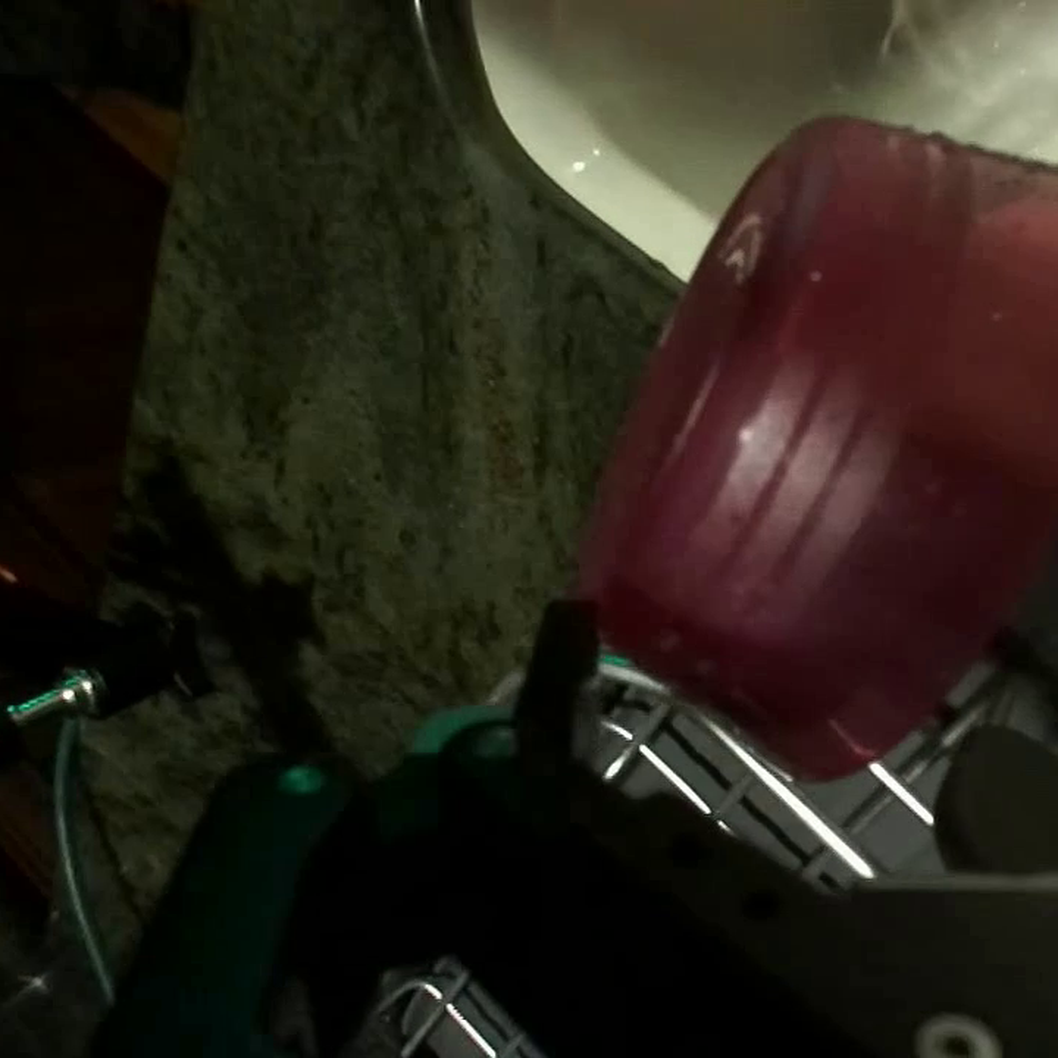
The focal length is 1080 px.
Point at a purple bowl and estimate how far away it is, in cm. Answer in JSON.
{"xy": [863, 440], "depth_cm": 14.1}
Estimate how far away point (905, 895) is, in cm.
9.6
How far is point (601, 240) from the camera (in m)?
0.34
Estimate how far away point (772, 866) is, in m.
0.09
